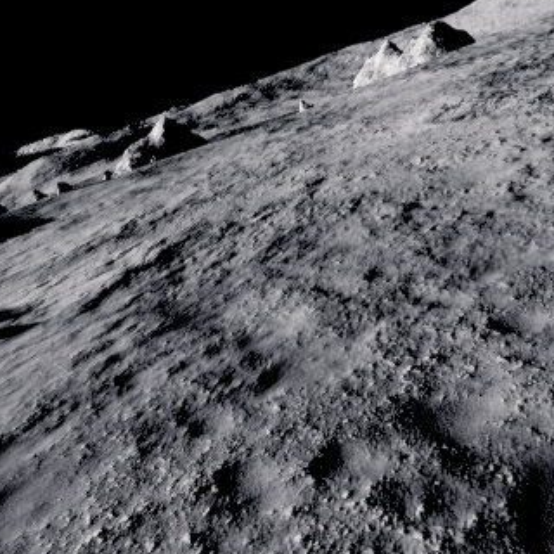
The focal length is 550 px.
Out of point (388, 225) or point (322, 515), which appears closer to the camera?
point (322, 515)

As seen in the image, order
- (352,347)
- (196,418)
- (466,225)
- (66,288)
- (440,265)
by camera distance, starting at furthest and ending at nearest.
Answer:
(66,288) > (466,225) > (440,265) > (352,347) > (196,418)

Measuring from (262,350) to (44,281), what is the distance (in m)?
14.9

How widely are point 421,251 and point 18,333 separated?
400 inches

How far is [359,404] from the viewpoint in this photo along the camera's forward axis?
635 centimetres

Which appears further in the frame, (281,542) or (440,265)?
(440,265)

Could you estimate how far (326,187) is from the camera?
68.5 ft

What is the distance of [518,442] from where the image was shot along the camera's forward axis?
5018 millimetres

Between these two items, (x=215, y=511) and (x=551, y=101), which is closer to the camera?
(x=215, y=511)

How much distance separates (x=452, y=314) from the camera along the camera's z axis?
8076 mm

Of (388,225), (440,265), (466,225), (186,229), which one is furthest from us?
(186,229)

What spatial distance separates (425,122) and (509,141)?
11.0 m

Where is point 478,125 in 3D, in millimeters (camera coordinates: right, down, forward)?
(7614, -5513, 22942)

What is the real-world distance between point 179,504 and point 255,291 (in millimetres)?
6969

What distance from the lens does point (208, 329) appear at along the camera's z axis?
10376 millimetres

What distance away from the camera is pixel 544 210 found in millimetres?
11283

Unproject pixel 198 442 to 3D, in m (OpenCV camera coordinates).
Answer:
(-0.94, 1.98, 6.32)

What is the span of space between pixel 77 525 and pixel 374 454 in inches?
123

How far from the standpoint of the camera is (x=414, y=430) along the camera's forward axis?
18.3ft

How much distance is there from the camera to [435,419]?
5.68 metres

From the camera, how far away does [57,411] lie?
8314 millimetres

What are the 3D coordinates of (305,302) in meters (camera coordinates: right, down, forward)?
(0.51, 0.52, 10.33)

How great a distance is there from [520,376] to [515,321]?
1.44 m
